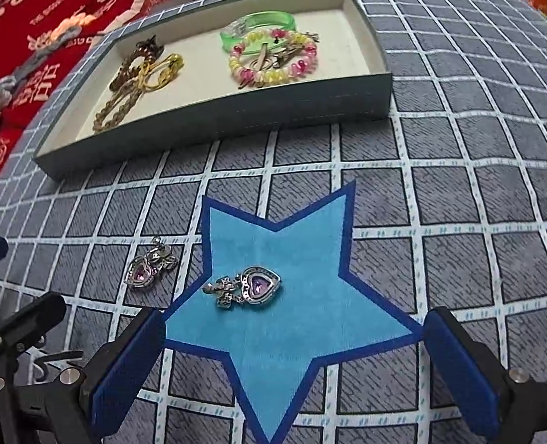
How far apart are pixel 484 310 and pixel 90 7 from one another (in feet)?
7.255

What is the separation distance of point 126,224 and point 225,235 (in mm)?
73

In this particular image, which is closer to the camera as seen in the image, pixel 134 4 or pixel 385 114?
pixel 385 114

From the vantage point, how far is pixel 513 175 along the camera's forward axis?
0.451 feet

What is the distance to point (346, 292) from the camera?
0.132 m

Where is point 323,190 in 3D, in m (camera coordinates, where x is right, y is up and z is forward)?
(0.027, 0.017, 0.162)

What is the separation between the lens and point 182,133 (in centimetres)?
19.2

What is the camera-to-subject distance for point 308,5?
0.911ft

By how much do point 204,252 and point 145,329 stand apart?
0.067 metres

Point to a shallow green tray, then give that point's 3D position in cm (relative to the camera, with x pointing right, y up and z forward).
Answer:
(221, 129), at (-3.4, 5.9, 18.9)

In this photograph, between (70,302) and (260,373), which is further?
(70,302)

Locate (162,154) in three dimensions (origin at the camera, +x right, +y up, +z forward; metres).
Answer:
(-0.080, 0.048, 0.208)

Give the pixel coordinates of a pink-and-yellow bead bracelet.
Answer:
(273, 60)

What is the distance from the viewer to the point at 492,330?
105 mm

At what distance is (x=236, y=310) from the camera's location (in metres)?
0.139

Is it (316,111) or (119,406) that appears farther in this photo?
(316,111)

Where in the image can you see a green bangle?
(258, 25)

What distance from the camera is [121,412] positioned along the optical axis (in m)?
0.070

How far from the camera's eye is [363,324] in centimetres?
12.3
